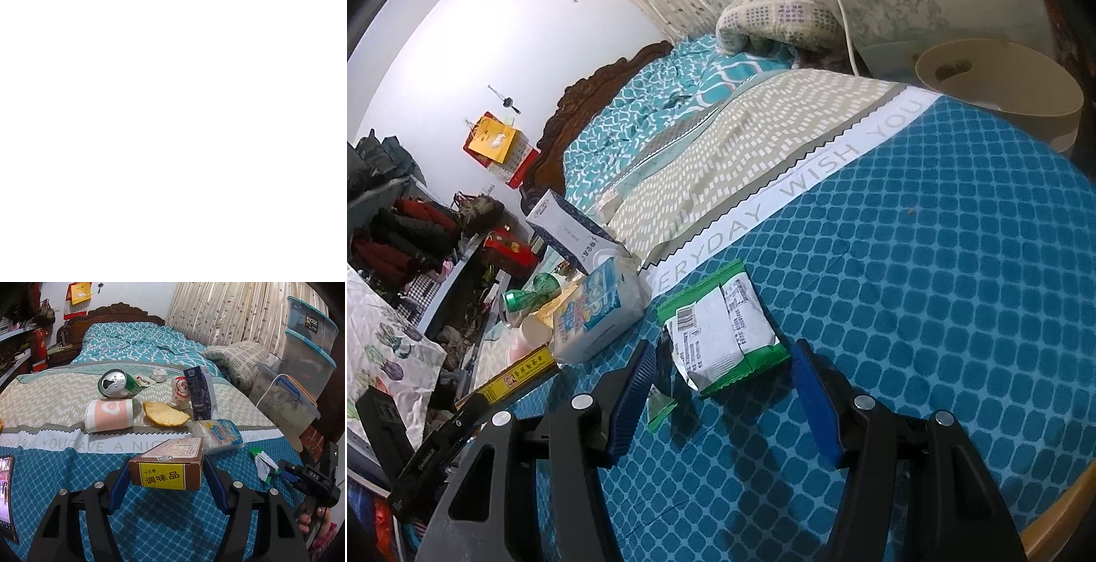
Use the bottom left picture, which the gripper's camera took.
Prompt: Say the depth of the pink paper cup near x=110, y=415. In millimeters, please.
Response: Close to 201 millimeters.

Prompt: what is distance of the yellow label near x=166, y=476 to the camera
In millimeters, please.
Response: 89 millimeters.

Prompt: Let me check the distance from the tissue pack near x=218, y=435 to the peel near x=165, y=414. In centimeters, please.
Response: About 11.5 centimeters.

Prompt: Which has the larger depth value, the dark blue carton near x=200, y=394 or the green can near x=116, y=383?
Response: The dark blue carton is more distant.

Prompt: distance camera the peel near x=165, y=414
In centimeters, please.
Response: The depth is 27.4 centimeters.

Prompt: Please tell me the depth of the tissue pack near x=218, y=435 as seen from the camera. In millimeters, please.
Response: Roughly 223 millimeters.

